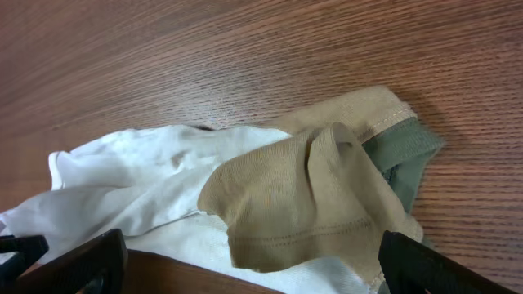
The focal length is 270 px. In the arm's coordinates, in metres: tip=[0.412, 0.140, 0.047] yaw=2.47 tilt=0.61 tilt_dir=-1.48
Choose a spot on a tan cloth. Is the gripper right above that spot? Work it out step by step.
Tan cloth: pixel (302, 198)
Going straight down, the gripper lands at: (291, 218)
Offset right in the image ~ 0.005 m
Offset up in the image ~ 0.010 m
Image right, in the arm's axes = (cos(yaw), sin(yaw)) = (cos(2.47), sin(2.47)) = (-0.783, 0.622)
Image up, in the arm's axes = (-sin(yaw), cos(yaw)) = (-0.622, -0.783)
Move = offset right * image right + offset up * image up = 0.005 * (-0.783, 0.622) + 0.010 * (-0.622, -0.783) = (-0.010, -0.005) m
Target = tip + move = (0.412, 0.140) + (-0.010, -0.005) = (0.402, 0.135) m
Distance to move = sqrt((-0.010)**2 + (-0.005)**2) = 0.011 m
Lined up (within 0.02 m)? 0.011 < 0.02, so yes
